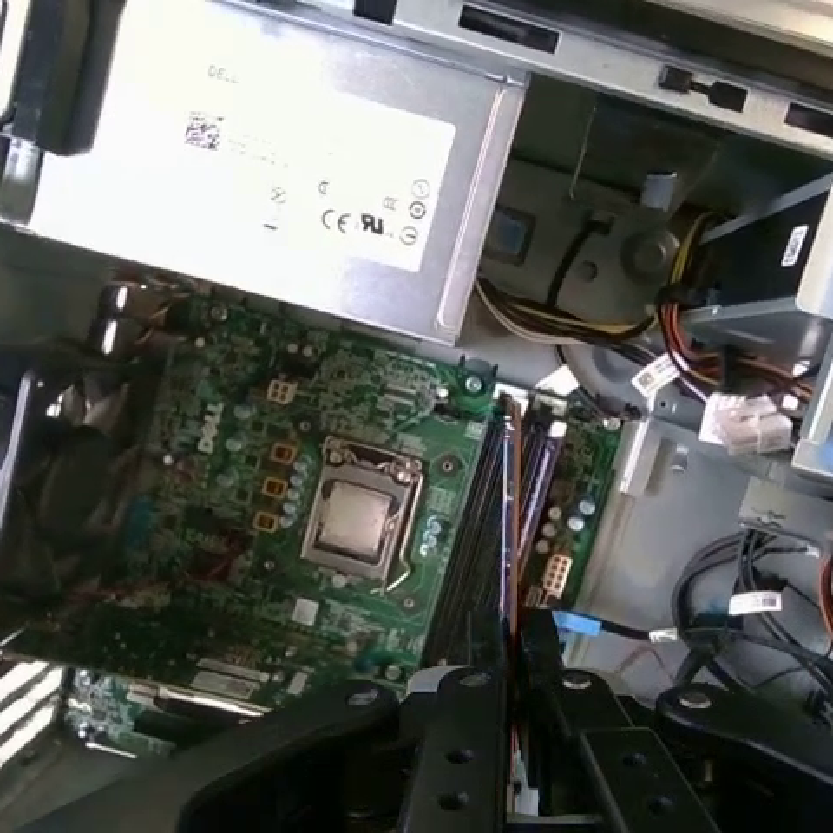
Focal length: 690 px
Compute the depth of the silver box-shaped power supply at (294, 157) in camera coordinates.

20 cm

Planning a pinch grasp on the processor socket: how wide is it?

5 cm

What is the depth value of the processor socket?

35 cm

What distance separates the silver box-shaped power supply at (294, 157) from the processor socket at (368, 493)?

19 cm

